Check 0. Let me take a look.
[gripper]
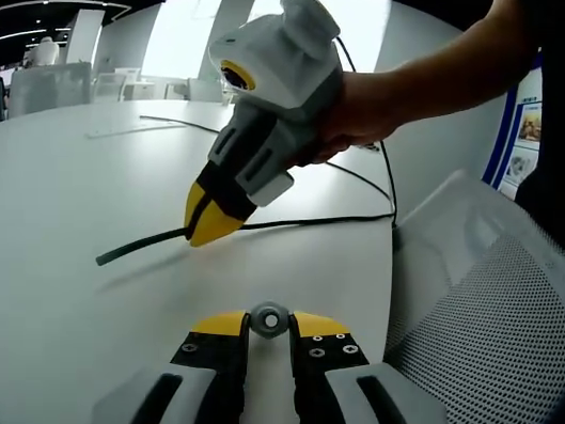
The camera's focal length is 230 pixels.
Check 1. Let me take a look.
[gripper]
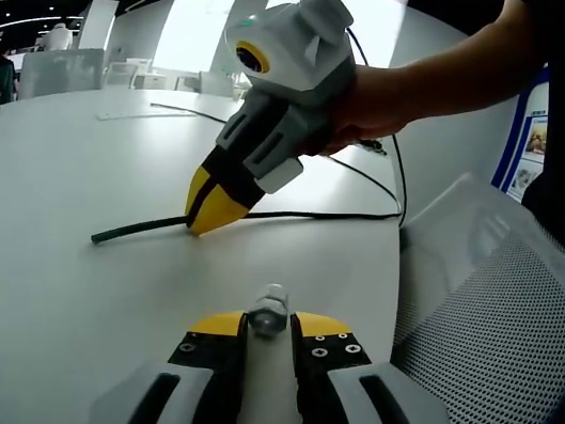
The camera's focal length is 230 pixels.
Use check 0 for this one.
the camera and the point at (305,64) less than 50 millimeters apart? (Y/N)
N

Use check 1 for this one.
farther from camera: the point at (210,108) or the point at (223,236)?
The point at (210,108)

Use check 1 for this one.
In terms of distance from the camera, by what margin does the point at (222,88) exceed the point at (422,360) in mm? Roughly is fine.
Approx. 1323 millimeters

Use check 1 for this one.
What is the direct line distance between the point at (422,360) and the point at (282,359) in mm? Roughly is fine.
Approx. 122 millimeters

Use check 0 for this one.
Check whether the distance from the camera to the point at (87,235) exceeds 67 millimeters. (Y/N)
Y

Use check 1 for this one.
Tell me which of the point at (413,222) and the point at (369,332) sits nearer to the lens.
The point at (369,332)

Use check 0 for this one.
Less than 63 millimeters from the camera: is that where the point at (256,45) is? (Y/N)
N

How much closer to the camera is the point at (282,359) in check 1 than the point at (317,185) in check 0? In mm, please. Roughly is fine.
330 millimeters

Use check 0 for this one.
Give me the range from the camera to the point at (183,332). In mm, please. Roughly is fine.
Approx. 118 millimeters

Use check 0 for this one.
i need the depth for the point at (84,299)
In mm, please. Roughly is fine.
Approx. 101 millimeters

